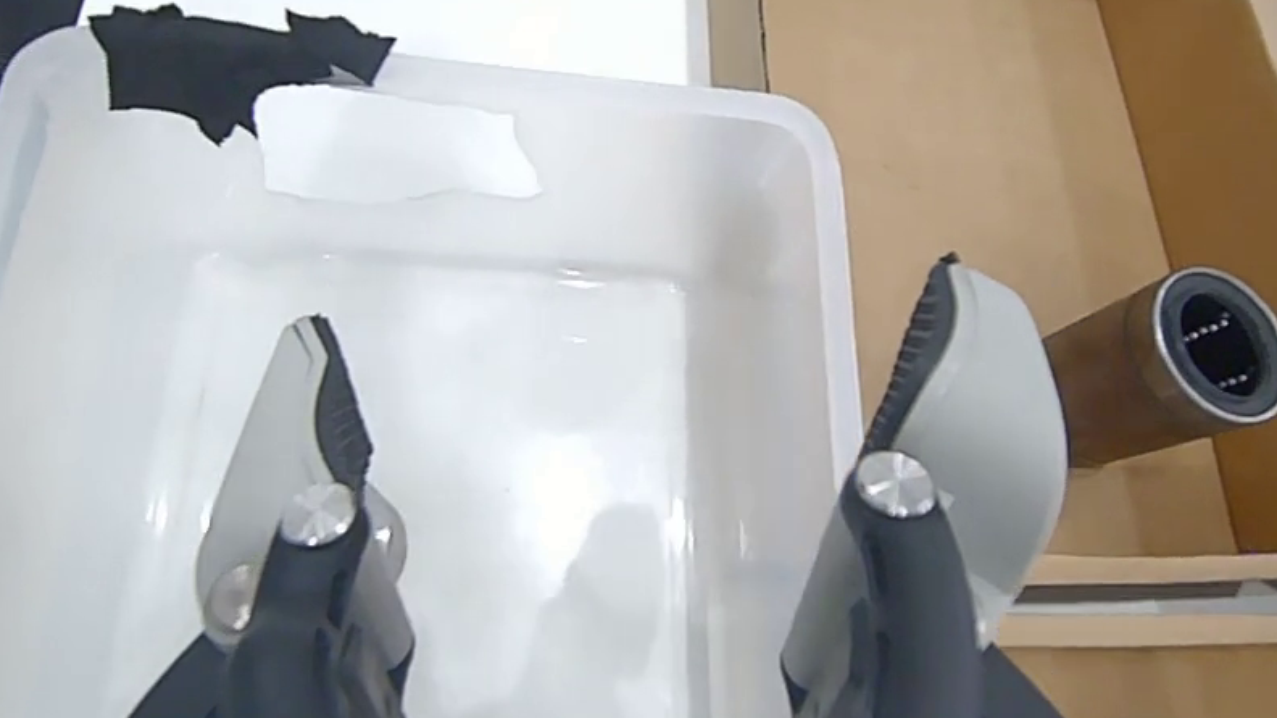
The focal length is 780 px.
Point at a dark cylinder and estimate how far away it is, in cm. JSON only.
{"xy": [1184, 359], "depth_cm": 22.8}
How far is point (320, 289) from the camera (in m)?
0.263
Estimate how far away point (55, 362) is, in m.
0.203
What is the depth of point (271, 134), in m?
0.205
